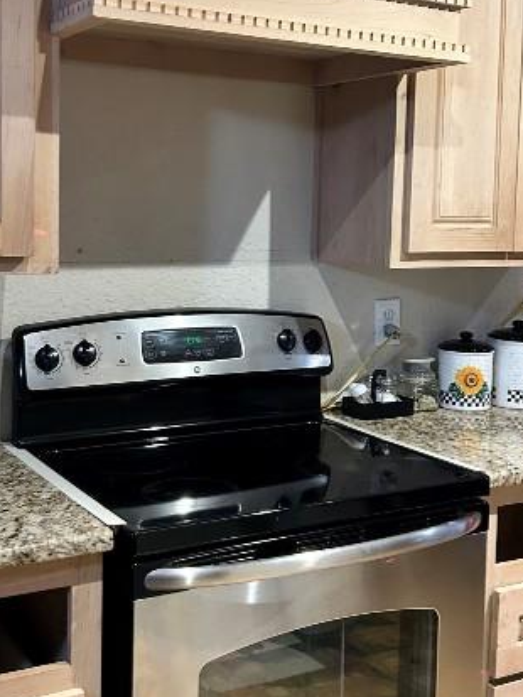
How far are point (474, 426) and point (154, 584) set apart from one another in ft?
3.43

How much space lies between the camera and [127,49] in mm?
2157

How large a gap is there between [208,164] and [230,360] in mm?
453

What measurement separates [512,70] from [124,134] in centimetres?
90

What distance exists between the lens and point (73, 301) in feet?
7.11

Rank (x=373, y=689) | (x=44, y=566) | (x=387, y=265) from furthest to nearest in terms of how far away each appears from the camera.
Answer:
(x=387, y=265) → (x=373, y=689) → (x=44, y=566)

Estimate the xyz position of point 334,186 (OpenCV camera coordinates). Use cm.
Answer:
(17, -38, 241)

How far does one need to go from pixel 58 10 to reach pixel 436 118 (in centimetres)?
89

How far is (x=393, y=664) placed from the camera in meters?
1.94

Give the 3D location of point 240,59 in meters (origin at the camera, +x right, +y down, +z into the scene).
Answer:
(-0.05, -0.66, 2.31)

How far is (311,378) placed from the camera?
2378 millimetres

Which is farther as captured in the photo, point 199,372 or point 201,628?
point 199,372

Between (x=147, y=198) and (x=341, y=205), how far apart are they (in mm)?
464

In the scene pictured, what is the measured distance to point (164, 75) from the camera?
7.26 feet

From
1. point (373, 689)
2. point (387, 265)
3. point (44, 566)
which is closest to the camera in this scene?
point (44, 566)

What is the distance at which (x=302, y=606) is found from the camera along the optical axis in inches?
69.0

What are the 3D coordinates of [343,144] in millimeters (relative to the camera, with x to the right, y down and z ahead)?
(191, -477, 2369)

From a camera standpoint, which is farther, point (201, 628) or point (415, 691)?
point (415, 691)

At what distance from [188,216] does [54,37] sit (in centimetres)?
62

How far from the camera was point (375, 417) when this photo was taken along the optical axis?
244 cm

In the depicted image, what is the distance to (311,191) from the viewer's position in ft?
8.10

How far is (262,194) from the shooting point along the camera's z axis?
94.4 inches

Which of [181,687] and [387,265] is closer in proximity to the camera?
[181,687]
